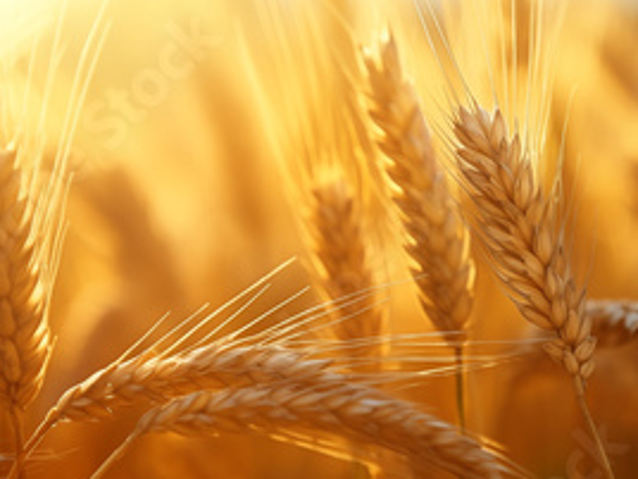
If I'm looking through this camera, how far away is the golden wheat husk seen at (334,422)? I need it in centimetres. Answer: 34.3 centimetres
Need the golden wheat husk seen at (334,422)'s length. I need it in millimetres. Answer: 90 millimetres
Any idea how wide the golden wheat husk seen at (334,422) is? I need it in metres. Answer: 0.014 metres
